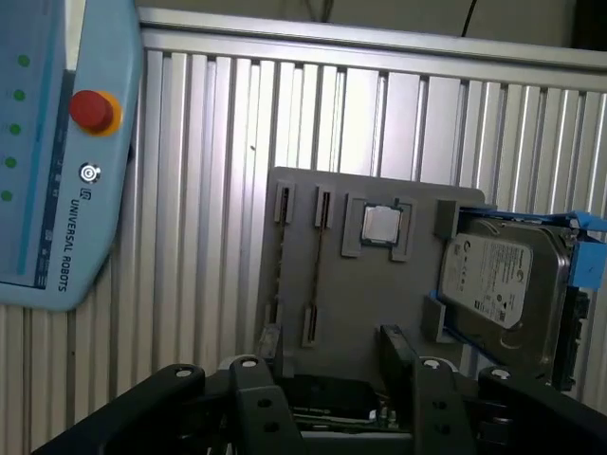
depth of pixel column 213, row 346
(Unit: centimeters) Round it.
36

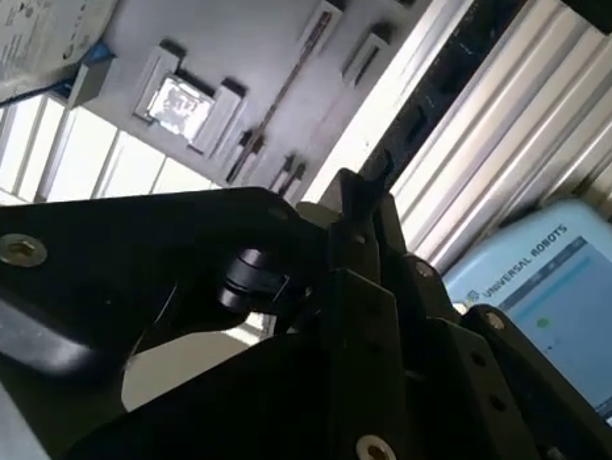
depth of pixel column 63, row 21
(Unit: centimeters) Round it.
29

